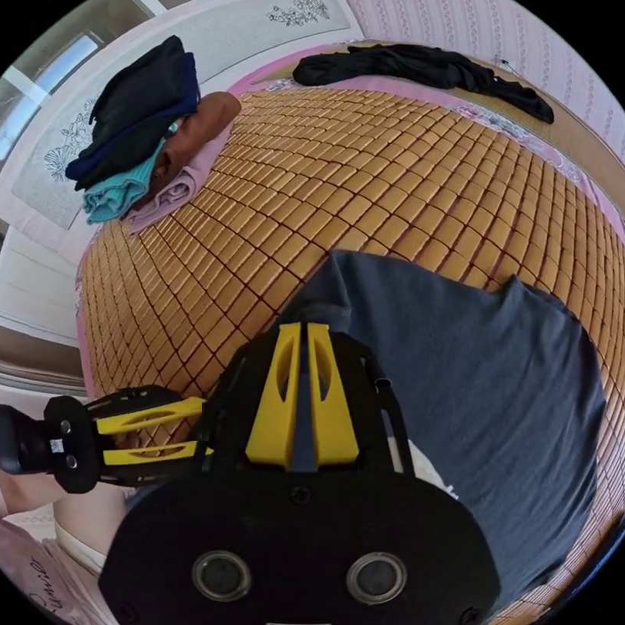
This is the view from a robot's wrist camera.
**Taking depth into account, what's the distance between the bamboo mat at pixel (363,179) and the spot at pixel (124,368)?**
43.2 cm

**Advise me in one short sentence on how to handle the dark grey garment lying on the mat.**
Pinch the fabric gently by an edge and lift it slowly so it doesn't bunch up or snag on the mat.

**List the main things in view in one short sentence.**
In view are a gripper with yellow fingers, a dark grey garment, a pile of folded clothes, a black garment and a tan tiled mat.

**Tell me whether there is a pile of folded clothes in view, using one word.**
Yes

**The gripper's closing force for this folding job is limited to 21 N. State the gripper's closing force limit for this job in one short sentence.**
The gripper's closing force is limited to 21 N.

